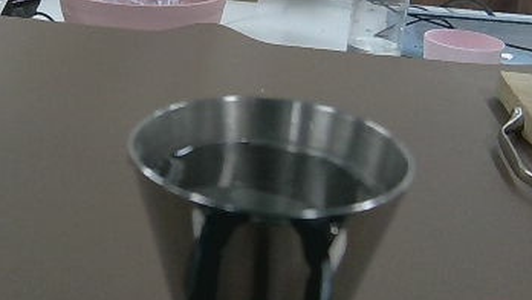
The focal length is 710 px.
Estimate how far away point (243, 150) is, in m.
0.141
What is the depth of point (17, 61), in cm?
51.3
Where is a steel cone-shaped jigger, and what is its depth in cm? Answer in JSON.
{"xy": [271, 193], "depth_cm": 13.8}
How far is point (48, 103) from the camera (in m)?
0.442
